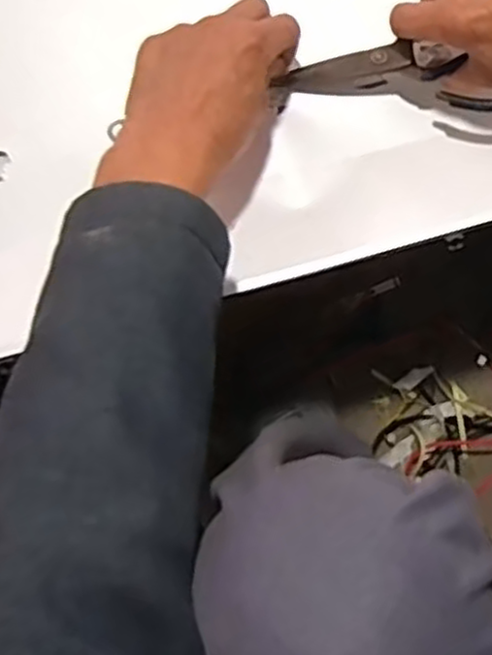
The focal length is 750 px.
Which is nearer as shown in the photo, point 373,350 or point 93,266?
point 93,266

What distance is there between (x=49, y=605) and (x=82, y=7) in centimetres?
38.5

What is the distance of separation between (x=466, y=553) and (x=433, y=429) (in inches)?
17.43

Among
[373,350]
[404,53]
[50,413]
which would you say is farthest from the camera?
[373,350]

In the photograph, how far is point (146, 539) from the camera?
32.1 cm

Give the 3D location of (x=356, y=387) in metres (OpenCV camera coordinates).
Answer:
(0.113, 0.056, 0.768)

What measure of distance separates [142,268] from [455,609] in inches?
7.50

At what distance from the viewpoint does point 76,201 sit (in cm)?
40.2

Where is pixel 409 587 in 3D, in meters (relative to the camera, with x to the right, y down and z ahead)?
(0.058, 0.088, 0.280)

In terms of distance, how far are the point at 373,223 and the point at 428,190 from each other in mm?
45

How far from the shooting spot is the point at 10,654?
28.8cm

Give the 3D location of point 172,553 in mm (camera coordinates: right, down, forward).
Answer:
(-27, 86, 330)

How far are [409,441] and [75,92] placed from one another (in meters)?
0.457

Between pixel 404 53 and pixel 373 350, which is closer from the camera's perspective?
pixel 404 53

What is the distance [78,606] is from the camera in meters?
0.299

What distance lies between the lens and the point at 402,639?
10.87 inches

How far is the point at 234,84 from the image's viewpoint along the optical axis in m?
0.409

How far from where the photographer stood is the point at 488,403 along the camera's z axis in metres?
0.750

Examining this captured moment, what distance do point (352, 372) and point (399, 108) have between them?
0.337 m

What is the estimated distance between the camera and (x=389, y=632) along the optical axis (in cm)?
27.5

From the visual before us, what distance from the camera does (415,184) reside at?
47.9cm

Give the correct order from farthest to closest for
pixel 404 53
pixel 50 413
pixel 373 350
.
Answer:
pixel 373 350 > pixel 404 53 > pixel 50 413
